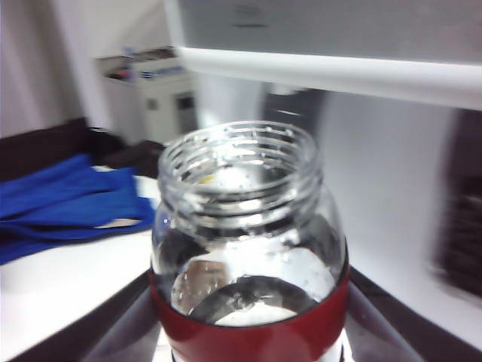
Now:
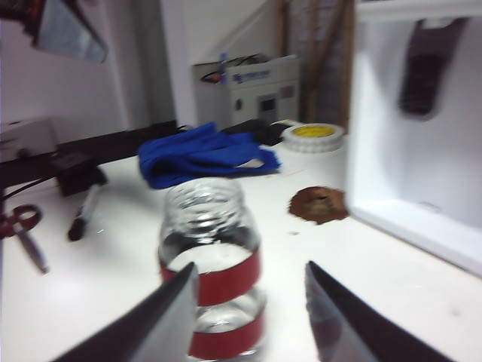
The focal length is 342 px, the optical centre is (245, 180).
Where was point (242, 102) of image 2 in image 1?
[156, 101]
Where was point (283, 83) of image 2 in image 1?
hidden
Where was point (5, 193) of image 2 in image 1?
out of view
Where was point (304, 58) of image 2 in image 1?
hidden
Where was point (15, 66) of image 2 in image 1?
out of view
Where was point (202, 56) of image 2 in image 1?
[107, 48]
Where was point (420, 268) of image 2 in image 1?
out of view
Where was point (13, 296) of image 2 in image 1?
out of view
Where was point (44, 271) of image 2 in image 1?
out of view
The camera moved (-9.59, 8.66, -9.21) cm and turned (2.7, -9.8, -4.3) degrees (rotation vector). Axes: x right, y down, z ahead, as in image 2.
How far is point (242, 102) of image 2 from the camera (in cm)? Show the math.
Same point in image 1: (156, 101)
Lens distortion: small
With the camera's turn undone = (156, 101) rotated by (-2.7, 9.8, 4.3) degrees = (222, 116)
Parallax in x = 222 - 242 = -20 px
Pixels from centre = 222 - 245 = -23 px
Depth = (focal length * move right - pixels from centre * move ahead) / parallax = (342 * (-9.59) - (-23) * (-9.21)) / (-20) = (-3279.78 - 211.83) / (-20) = -3491.61 / (-20) = 174.6 cm
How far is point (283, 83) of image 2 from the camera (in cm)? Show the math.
Same point in image 1: hidden, so can't triangulate
Depth by eye ~ 181.1 cm
